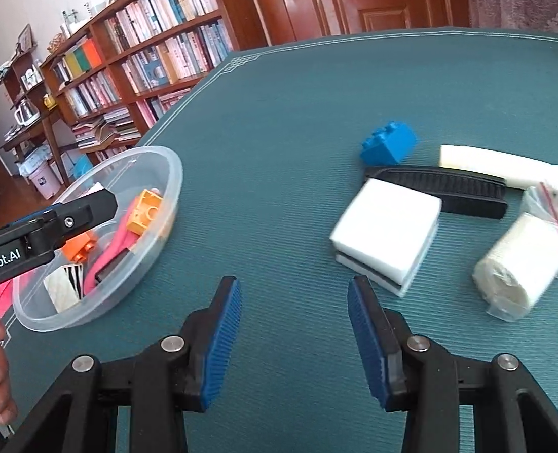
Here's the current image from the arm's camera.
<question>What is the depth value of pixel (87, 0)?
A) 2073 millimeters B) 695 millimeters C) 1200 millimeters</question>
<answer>C</answer>
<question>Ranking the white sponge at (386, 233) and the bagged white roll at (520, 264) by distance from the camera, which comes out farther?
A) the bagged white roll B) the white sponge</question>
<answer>B</answer>
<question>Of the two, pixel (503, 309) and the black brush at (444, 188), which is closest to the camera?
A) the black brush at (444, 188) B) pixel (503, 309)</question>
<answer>B</answer>
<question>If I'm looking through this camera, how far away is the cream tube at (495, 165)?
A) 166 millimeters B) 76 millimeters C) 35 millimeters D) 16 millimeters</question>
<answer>A</answer>
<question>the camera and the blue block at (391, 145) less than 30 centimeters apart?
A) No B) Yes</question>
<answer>B</answer>
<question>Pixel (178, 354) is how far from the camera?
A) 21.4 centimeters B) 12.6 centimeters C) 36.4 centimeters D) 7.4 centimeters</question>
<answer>D</answer>
